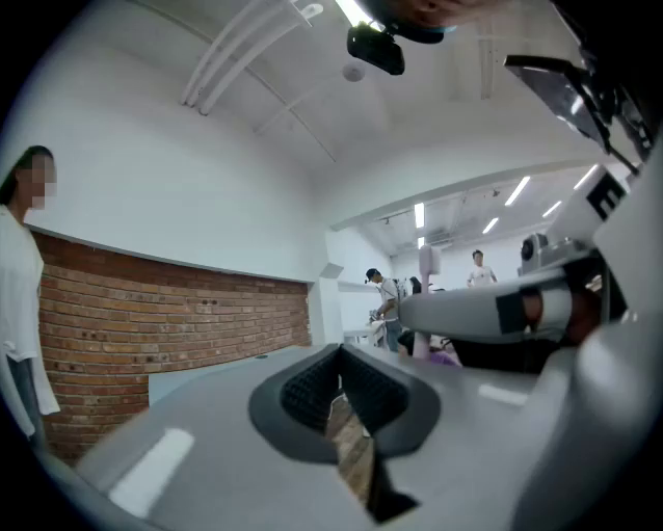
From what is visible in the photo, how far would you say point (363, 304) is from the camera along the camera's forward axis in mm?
3181

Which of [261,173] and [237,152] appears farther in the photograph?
[261,173]

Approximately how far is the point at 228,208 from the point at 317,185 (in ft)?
4.875

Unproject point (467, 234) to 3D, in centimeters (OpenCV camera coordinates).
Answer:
(485.3, -112.9, 451.6)

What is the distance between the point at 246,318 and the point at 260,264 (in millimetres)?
458

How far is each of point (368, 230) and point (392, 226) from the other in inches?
25.99

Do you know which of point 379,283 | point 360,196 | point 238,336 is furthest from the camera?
point 379,283

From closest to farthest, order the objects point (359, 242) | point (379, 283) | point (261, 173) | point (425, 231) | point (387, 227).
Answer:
point (261, 173)
point (379, 283)
point (359, 242)
point (387, 227)
point (425, 231)

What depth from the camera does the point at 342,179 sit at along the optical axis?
6.409ft

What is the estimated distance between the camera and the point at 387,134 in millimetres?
1674

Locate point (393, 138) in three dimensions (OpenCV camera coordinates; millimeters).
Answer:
(788, -1636, 1613)

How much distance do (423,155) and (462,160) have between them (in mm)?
430

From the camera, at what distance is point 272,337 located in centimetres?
130.0

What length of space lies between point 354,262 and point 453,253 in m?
4.304

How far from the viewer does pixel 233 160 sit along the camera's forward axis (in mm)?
1155

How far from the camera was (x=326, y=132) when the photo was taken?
1.782 meters

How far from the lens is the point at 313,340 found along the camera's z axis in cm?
167.1

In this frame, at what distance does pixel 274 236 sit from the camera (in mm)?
1447

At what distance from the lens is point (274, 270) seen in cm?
136.0

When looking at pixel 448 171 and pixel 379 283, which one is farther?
pixel 379 283

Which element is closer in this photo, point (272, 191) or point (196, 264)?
point (196, 264)

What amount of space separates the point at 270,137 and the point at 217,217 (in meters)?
1.397

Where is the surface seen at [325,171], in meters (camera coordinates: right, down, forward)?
(-0.089, -1.417, 2.166)
